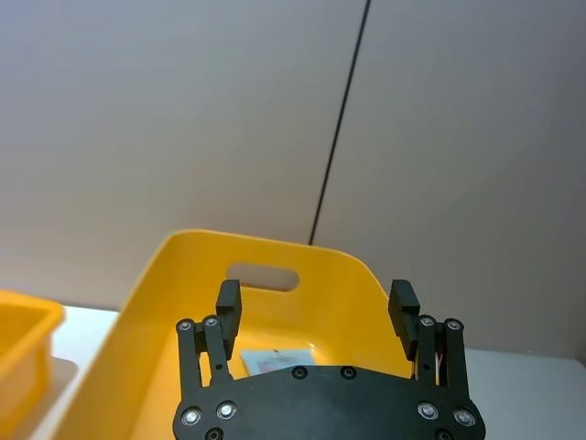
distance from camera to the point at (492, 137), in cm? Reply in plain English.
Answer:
The distance between the lens and the point at (492, 137) is 37.7 cm.
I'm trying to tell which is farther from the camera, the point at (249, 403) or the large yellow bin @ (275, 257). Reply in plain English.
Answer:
Between the point at (249, 403) and the large yellow bin @ (275, 257), the object deeper in the scene is the large yellow bin @ (275, 257).
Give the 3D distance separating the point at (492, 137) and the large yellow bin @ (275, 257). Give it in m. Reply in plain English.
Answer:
Straight-line distance, the point at (492, 137) to the large yellow bin @ (275, 257): 0.262 m.
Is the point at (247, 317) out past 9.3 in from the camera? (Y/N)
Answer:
Y
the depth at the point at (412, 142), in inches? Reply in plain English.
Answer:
From where the picture was taken, the point at (412, 142) is about 14.7 in away.
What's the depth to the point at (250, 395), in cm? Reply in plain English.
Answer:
Along the camera's viewing axis, the point at (250, 395) is 11.3 cm out.
